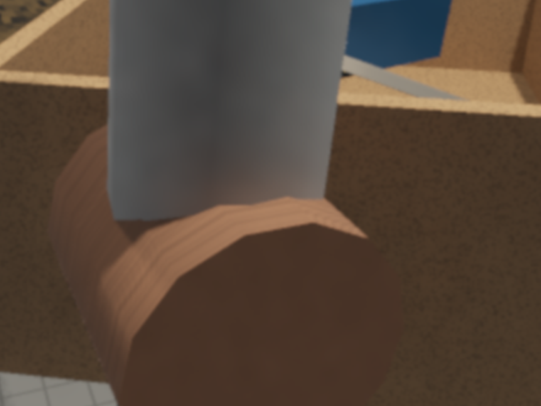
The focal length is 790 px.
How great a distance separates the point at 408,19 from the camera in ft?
2.205

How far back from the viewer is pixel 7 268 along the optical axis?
0.400 meters

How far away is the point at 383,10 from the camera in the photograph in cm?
65.0

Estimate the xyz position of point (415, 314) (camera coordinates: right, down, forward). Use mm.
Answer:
(70, 54, 388)

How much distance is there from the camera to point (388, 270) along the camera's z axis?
0.239m

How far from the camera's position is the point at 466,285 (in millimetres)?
378

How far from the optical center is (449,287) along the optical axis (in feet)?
1.244

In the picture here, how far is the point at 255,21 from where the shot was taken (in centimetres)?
20.1

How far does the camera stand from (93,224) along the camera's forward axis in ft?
0.829

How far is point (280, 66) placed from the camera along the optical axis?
20.9cm
